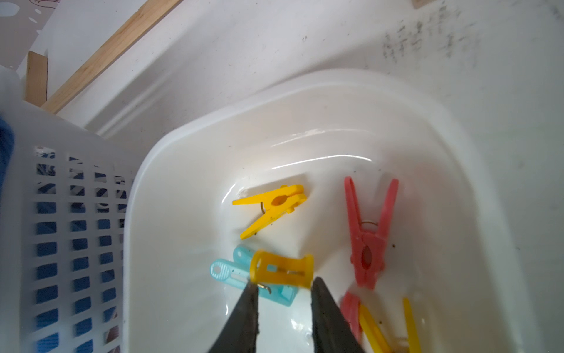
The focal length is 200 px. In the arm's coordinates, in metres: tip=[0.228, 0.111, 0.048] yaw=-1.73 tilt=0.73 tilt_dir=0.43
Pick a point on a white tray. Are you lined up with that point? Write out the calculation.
White tray: pixel (183, 245)
Where the gripper would land if it went straight down: (284, 286)
Offset right in the image ≈ -0.080 m
Offset up in the image ≈ 0.010 m
Image right, in the arm's axes = (cos(yaw), sin(yaw)) = (cos(-1.73), sin(-1.73)) = (-0.159, -0.987)
Image up, in the arm's axes = (-sin(yaw), cos(yaw)) = (0.987, -0.159)
Move = offset right · image right + offset up · image up = -0.080 · (-0.159, -0.987) + 0.010 · (0.987, -0.159) = (0.023, 0.077) m
Goal = tip + move = (0.228, 0.111) + (0.023, 0.077) = (0.251, 0.188) m
Length of the move = √(0.023² + 0.077²) = 0.080 m
Lined up (within 0.02 m)? 0.080 ≥ 0.02, so no
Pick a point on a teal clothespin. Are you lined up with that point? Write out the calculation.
Teal clothespin: pixel (227, 273)
Where the gripper would land if it went straight down: (284, 286)
Offset right in the image ≈ -0.046 m
Offset up in the image ≈ -0.004 m
Image right, in the arm's axes = (cos(yaw), sin(yaw)) = (cos(-1.73), sin(-1.73)) = (-0.159, -0.987)
Image up, in the arm's axes = (-sin(yaw), cos(yaw)) = (0.987, -0.159)
Move = offset right · image right + offset up · image up = -0.046 · (-0.159, -0.987) + (-0.004) · (0.987, -0.159) = (0.003, 0.046) m
Goal = tip + move = (0.228, 0.111) + (0.003, 0.046) = (0.231, 0.157) m
Length of the move = √(0.003² + 0.046²) = 0.046 m
Lined up (within 0.02 m)? 0.046 ≥ 0.02, so no
